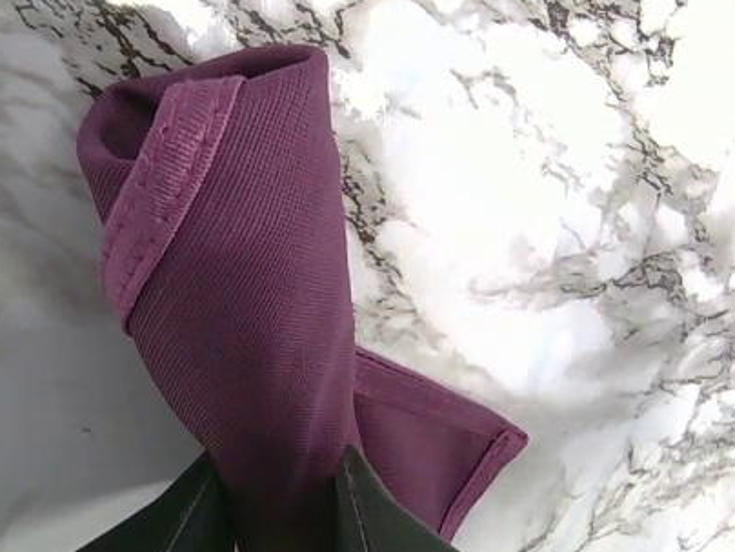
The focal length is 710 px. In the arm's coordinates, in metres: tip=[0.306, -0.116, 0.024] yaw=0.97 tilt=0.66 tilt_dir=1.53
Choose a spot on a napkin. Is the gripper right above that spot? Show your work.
Napkin: at (210, 164)
Where the gripper would land: (283, 459)
Offset right in the image ≈ -0.014 m
Offset up in the image ≈ 0.065 m
Image right, in the arm's axes = (cos(yaw), sin(yaw)) = (cos(0.97), sin(0.97)) = (0.565, 0.825)
Image up, in the arm's axes = (-sin(yaw), cos(yaw)) = (-0.825, 0.565)
Move = offset right × image right + offset up × image up = -0.014 × (0.565, 0.825) + 0.065 × (-0.825, 0.565) = (-0.062, 0.025) m
Target = tip + move = (0.306, -0.116) + (-0.062, 0.025) = (0.244, -0.091) m
Length of the move = √((-0.062)² + 0.025²) = 0.067 m
Lined up (within 0.02 m)? 0.067 ≥ 0.02, so no
